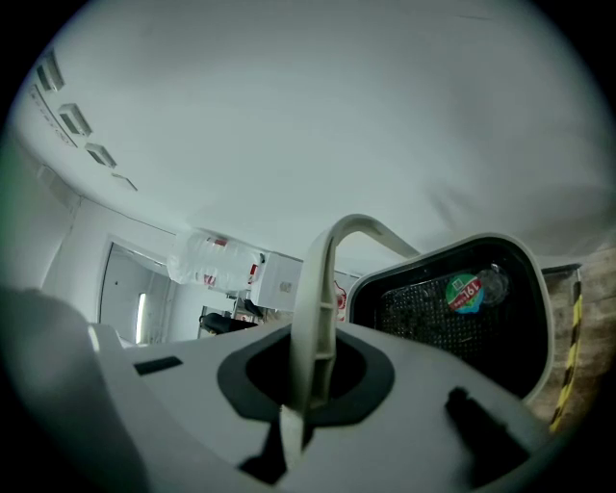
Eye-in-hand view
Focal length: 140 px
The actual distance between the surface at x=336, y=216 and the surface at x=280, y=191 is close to 11.8 cm.
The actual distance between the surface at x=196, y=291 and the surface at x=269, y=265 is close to 431.6 cm.
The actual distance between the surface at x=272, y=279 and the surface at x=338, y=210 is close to 56.9 cm.
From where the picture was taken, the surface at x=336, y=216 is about 28.5 cm away.
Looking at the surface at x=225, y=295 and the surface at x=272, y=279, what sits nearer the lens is the surface at x=272, y=279.
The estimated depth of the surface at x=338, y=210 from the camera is 26.4 cm.
